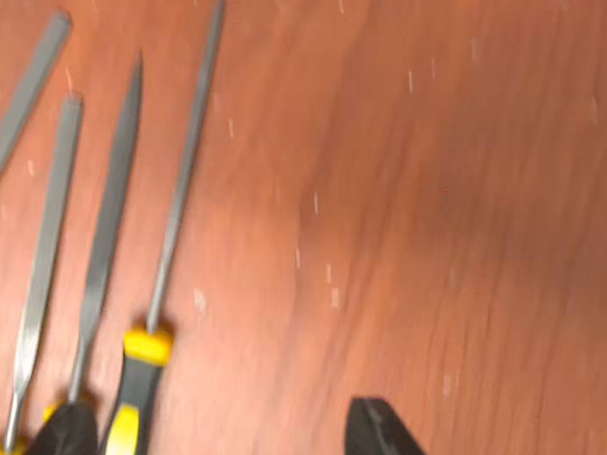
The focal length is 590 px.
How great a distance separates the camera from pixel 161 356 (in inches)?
8.06

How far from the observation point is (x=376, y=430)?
93 mm

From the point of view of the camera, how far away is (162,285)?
0.21 m

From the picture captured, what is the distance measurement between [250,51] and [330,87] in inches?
1.22

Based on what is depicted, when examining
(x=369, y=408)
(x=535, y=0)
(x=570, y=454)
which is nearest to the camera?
(x=369, y=408)

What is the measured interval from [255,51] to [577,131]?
11.5cm

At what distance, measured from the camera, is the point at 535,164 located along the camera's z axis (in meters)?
0.21

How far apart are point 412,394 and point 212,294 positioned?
76 mm

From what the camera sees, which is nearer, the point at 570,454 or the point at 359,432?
the point at 359,432

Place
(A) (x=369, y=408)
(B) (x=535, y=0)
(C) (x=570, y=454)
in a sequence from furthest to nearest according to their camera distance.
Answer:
(C) (x=570, y=454)
(B) (x=535, y=0)
(A) (x=369, y=408)

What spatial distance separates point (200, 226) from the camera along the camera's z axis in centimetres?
20.9

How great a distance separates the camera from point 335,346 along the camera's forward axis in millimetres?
218

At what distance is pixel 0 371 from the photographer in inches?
8.34

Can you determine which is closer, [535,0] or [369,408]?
[369,408]

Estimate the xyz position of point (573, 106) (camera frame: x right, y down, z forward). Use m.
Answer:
(0.092, -0.041, 0.213)

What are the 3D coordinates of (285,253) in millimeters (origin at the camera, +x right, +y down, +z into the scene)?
(-8, 7, 213)

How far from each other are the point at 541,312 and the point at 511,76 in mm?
76

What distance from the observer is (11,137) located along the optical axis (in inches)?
7.78

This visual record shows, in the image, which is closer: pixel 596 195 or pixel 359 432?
pixel 359 432

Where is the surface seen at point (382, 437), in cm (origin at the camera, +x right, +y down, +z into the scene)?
(1.0, 2.6, 9.1)

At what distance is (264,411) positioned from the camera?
8.65 inches

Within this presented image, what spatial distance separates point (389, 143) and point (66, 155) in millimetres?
114

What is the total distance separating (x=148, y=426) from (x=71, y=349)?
0.04m
